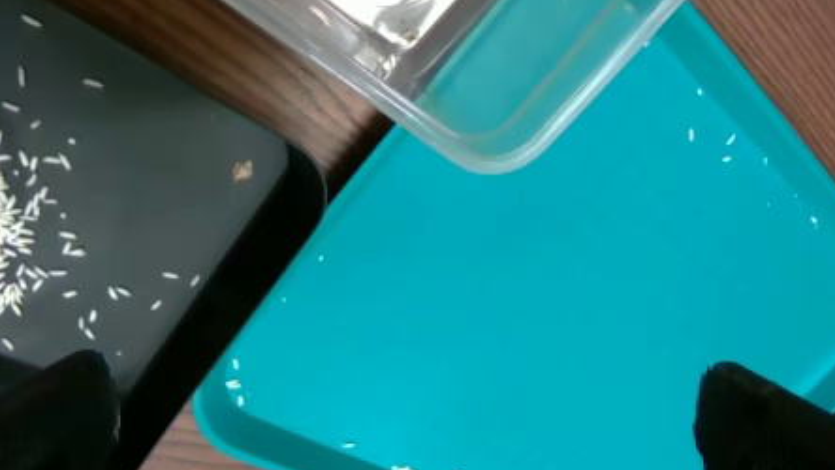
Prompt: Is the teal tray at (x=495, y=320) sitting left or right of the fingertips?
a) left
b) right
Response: b

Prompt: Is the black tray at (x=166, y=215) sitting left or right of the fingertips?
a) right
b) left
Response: b

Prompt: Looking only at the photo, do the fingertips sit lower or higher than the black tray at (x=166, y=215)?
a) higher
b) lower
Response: b

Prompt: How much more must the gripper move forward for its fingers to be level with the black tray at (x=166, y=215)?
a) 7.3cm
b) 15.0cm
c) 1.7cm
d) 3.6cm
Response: b

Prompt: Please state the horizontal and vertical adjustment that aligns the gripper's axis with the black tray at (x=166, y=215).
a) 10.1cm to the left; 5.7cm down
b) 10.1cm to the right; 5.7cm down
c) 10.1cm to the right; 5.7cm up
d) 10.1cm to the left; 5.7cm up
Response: a

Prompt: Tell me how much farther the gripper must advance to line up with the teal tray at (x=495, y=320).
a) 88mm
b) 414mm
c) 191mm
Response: c

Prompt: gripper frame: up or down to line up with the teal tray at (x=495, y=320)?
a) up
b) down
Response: b

